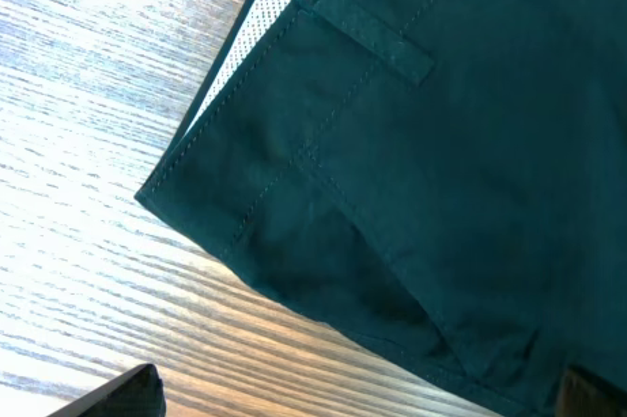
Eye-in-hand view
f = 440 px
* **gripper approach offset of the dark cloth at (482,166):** 109 millimetres
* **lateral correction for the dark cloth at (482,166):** Right 50 millimetres
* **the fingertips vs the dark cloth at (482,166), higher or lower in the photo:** Lower
